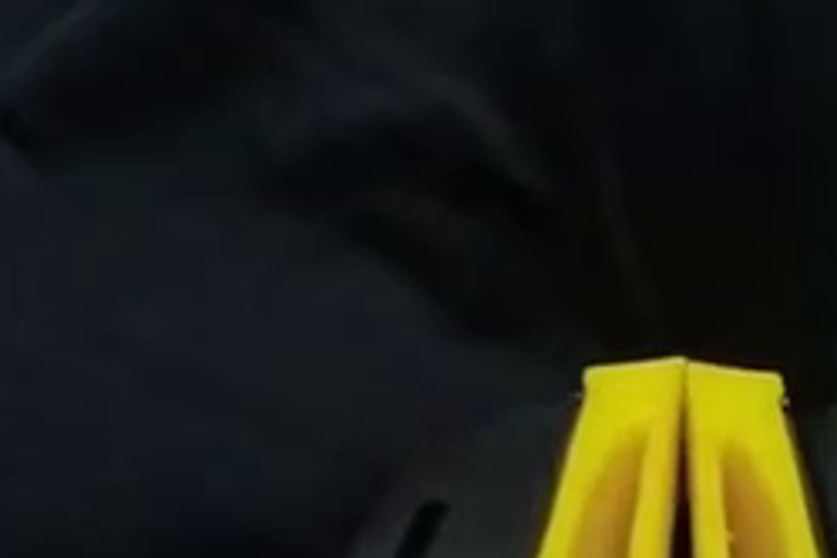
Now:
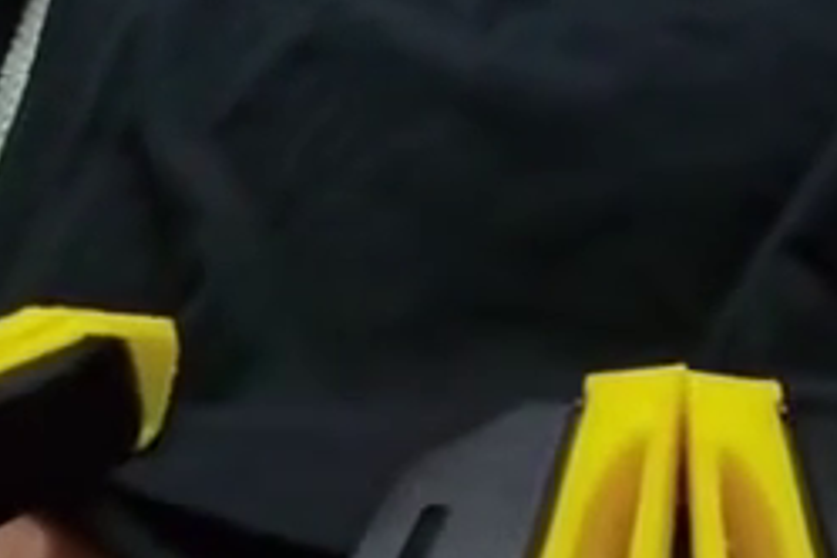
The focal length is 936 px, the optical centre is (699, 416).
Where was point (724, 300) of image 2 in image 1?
out of view
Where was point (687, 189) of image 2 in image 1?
out of view
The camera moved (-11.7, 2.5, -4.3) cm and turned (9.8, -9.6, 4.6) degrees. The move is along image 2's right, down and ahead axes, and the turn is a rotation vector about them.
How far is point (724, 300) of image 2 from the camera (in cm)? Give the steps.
Match in image 1: out of view, so can't triangulate
Estimated depth ≈ 21.3 cm
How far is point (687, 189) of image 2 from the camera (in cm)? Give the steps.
Match in image 1: out of view, so can't triangulate
Estimated depth ≈ 21.9 cm
